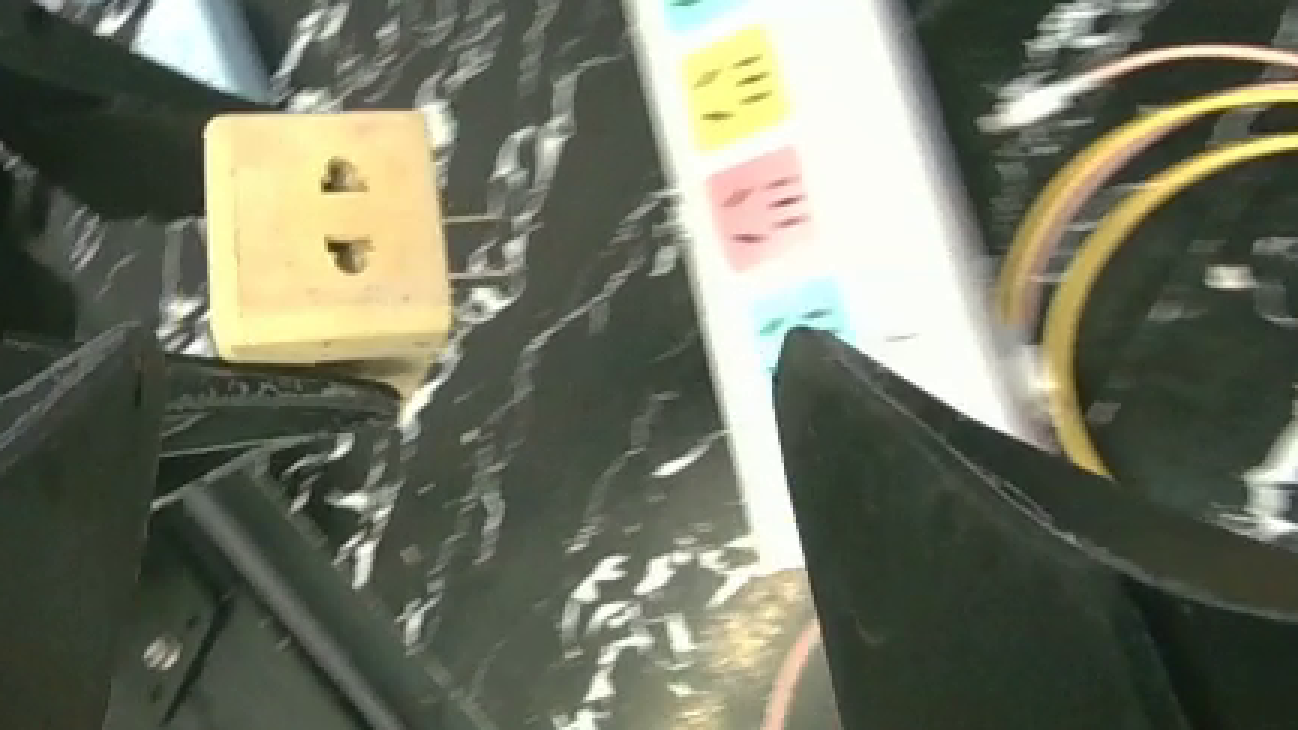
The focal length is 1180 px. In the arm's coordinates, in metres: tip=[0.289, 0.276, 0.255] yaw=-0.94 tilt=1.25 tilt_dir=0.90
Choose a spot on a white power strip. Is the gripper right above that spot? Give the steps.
White power strip: at (788, 97)
Spot straight below the gripper: (1009, 454)
Error right in the picture ≈ -0.042 m
Error up in the picture ≈ 0.109 m
Picture right, in the arm's axes = (cos(yaw), sin(yaw)) = (cos(-0.94), sin(-0.94)) = (0.590, -0.808)
Picture up, in the arm's axes = (-sin(yaw), cos(yaw)) = (0.808, 0.590)
Move = error right × picture right + error up × picture up = -0.042 × (0.590, -0.808) + 0.109 × (0.808, 0.590) = (0.063, 0.098) m
New position = tip + move = (0.289, 0.276) + (0.063, 0.098) = (0.352, 0.374) m
Length of the move = √(0.063² + 0.098²) = 0.117 m
Lined up (within 0.02 m)? 0.117 ≥ 0.02, so no
